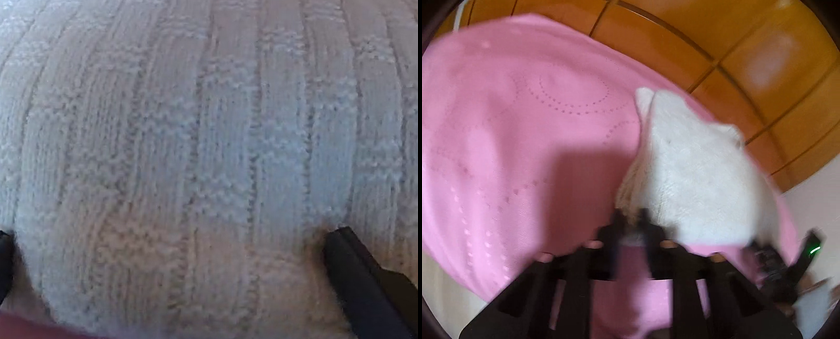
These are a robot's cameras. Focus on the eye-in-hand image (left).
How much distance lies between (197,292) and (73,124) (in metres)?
0.061

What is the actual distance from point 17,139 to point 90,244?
0.136 ft

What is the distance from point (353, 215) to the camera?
113 mm

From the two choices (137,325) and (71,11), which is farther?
(71,11)

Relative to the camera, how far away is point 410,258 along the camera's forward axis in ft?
0.351

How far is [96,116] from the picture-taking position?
11.4 centimetres

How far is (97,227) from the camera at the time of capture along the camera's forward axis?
0.105 meters

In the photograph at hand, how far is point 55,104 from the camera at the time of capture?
0.379 feet

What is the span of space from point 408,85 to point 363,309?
0.249 feet

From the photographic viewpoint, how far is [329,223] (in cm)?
11.2

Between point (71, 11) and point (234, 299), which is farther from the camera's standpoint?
point (71, 11)

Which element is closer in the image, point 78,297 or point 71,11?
point 78,297

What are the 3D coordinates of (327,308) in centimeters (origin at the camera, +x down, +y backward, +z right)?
(3.8, -10.1, 3.3)

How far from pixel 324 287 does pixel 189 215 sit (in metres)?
0.043

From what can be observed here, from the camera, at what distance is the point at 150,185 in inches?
4.34

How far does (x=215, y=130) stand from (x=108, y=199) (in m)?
0.037

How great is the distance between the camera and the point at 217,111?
0.117m

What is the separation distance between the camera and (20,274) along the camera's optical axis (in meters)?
0.103

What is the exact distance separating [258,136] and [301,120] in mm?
15

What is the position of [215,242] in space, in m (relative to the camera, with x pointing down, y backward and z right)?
(0.020, -0.106, 0.002)

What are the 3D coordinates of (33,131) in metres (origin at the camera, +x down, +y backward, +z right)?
(-0.011, -0.113, -0.054)
